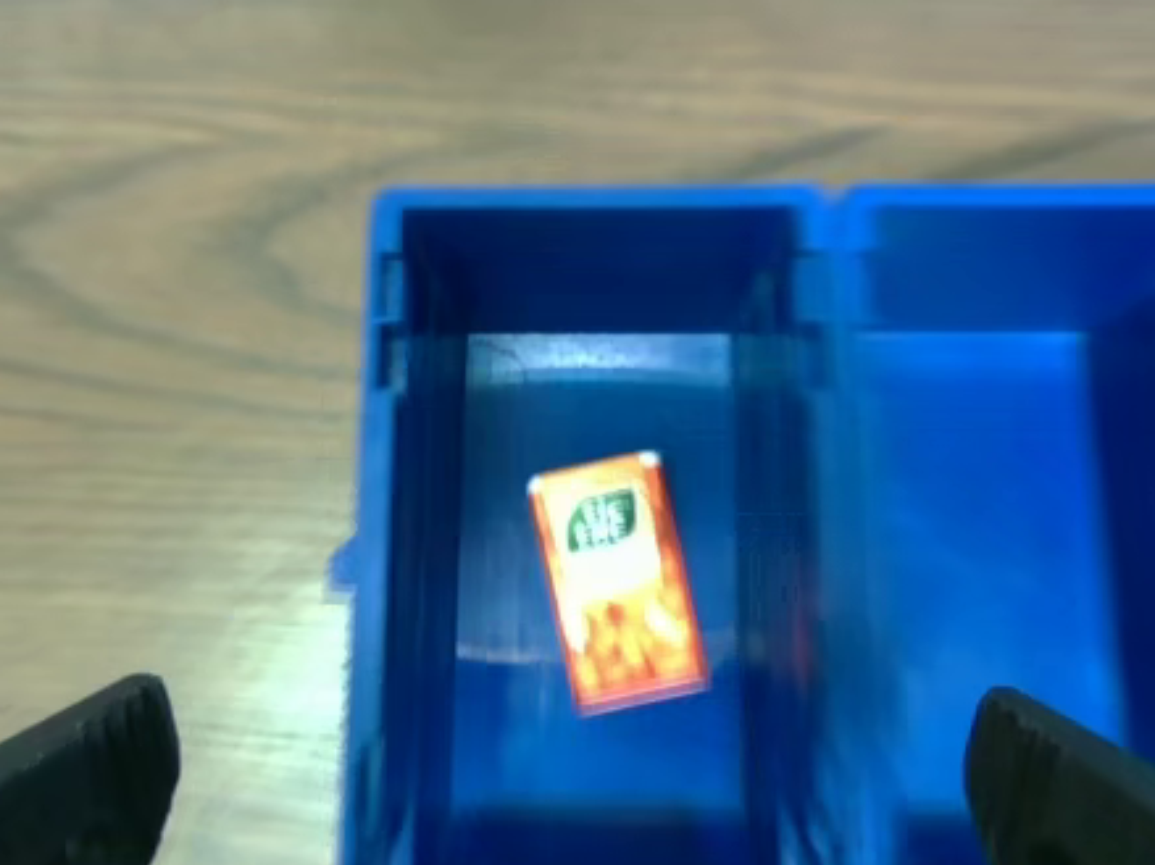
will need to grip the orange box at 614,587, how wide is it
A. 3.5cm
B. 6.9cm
A.
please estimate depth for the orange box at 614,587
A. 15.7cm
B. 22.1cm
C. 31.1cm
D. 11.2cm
B.
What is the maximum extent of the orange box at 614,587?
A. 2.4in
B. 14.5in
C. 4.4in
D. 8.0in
A.
